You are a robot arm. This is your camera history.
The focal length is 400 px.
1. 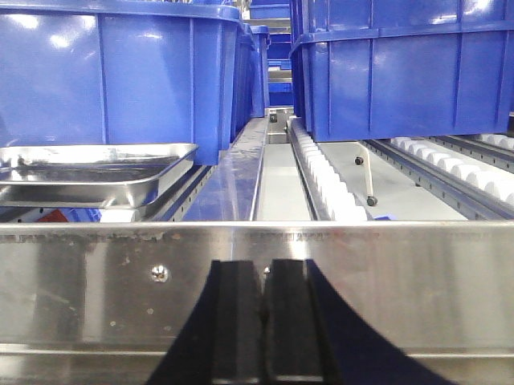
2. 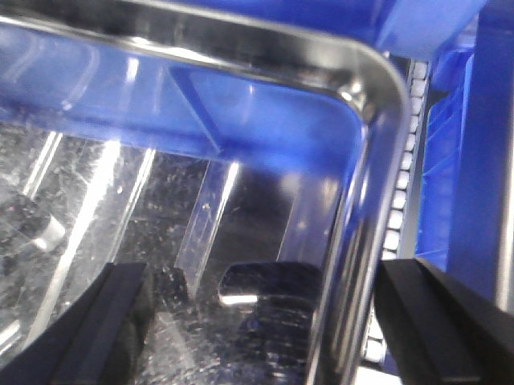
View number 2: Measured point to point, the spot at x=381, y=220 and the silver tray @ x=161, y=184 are 13 centimetres apart.
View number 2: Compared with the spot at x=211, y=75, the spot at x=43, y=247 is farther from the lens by 6 centimetres.
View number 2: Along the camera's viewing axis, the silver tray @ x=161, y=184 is 21 centimetres out.
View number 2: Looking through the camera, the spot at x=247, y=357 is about 17 centimetres away.
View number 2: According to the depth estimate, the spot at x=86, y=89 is 18 centimetres from the camera.
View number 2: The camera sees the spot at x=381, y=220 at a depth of 11 centimetres.
